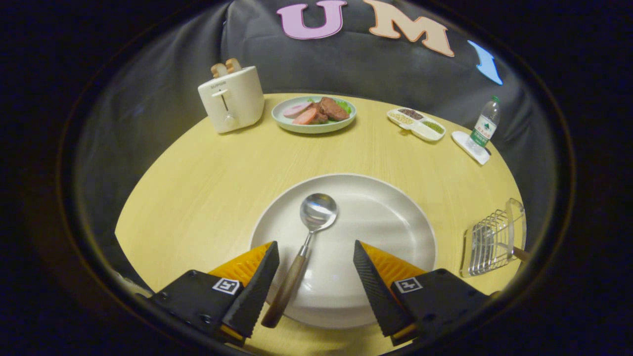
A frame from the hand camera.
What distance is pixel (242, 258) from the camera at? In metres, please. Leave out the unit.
0.105
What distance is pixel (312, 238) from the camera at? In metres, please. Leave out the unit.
0.180
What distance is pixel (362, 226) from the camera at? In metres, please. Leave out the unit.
0.187
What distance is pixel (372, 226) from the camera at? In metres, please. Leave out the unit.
0.186
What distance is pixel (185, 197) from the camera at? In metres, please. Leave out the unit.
0.226
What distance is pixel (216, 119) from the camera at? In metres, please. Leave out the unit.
0.312
